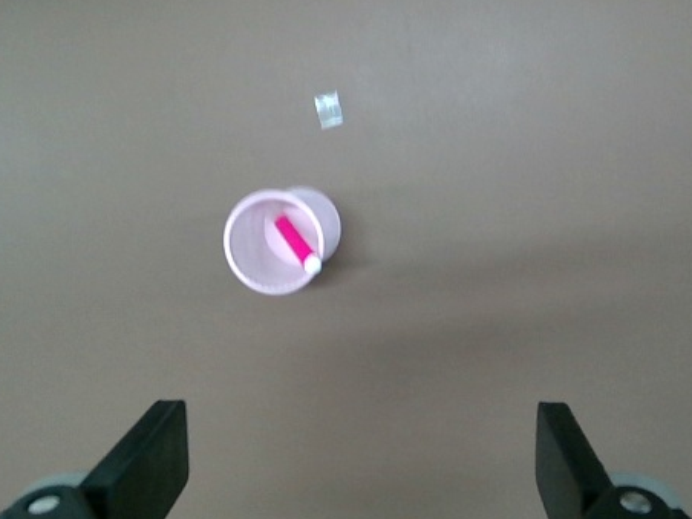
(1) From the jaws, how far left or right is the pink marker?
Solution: left by 7.5 centimetres
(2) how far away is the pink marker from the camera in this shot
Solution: 53.2 centimetres
